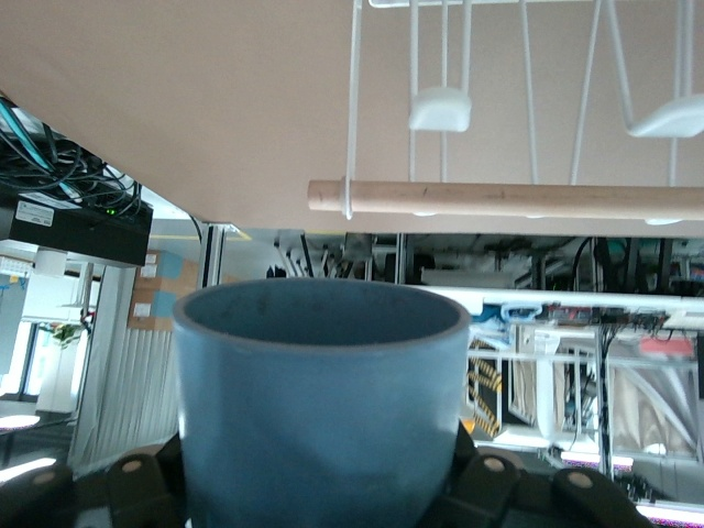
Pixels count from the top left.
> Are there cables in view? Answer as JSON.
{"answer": "yes"}
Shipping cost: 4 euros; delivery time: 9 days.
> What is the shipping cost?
The shipping cost is 4 euros.
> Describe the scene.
A blue cup is held by a dark gripper in a cluttered workshop or lab, and the view appears upside down. A white wire rack with a wooden rod stands on a beige surface. Cables, cardboard boxes and shelving are in the background.
> Is it the case that the point at x=329, y=99 lies farther from the camera than the point at x=67, y=223? Yes or no?
no
> Compare the depth of the rod at x=506, y=199 and the cup at x=320, y=408; which is closer to the camera?
the cup
> Give me the range from the camera to the point at x=183, y=26.
roughly 33 cm
> Give the depth of the point at x=403, y=22 relative to the camera.
roughly 32 cm
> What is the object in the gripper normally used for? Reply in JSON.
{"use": "holding drinks"}
